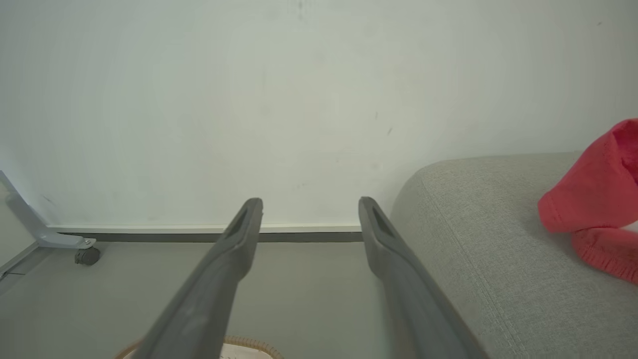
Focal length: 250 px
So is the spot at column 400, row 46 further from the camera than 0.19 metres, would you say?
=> yes
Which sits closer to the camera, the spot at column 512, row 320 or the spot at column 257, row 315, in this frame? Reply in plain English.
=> Of the spot at column 512, row 320 and the spot at column 257, row 315, nearest the camera position is the spot at column 512, row 320.
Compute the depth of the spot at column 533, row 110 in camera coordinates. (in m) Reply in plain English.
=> The range from the camera to the spot at column 533, row 110 is 0.488 metres.
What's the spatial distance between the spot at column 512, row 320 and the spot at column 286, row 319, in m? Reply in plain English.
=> The direct distance between the spot at column 512, row 320 and the spot at column 286, row 319 works out to 0.462 metres.
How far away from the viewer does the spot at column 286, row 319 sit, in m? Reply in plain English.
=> In this image, the depth of the spot at column 286, row 319 is roughly 0.555 metres.
